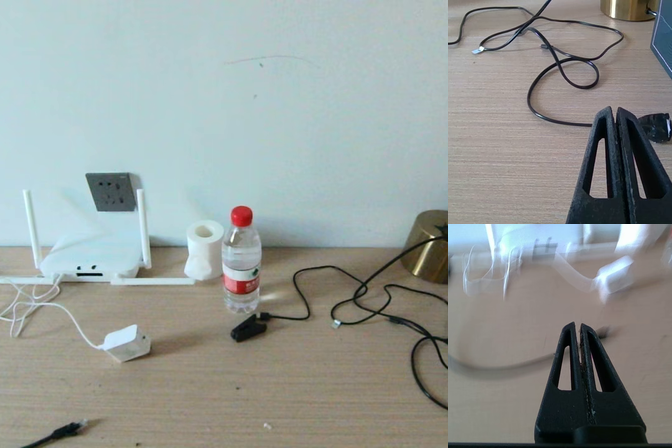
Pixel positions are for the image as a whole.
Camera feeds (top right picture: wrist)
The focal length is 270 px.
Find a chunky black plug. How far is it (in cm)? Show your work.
Pixel: (658, 127)
Edges: (653, 113), (659, 142)
Size in pixels = sqrt((659 - 653)**2 + (142 - 113)**2) = 30 px
Real size ~ 3.1 cm
Depth = focal length * real size / size in pixels = 270 * 3.1 / 30 = 27.9 cm
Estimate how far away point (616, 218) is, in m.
0.07
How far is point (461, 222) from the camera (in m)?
0.23
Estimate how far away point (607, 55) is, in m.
0.40
